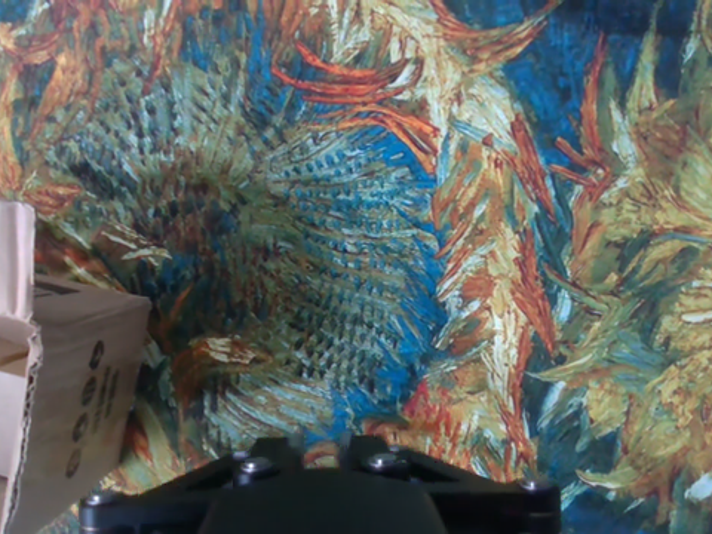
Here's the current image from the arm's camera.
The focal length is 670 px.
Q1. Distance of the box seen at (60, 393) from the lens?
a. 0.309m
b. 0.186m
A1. a

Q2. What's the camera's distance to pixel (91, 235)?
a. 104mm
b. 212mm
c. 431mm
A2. c

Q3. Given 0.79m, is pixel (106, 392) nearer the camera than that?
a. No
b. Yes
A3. b

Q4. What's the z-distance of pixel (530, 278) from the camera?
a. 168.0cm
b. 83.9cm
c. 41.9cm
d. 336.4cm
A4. c

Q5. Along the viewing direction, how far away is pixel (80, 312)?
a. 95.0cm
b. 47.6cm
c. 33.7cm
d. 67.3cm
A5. c

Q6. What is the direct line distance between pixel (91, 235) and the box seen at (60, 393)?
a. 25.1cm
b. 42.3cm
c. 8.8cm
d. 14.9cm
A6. d

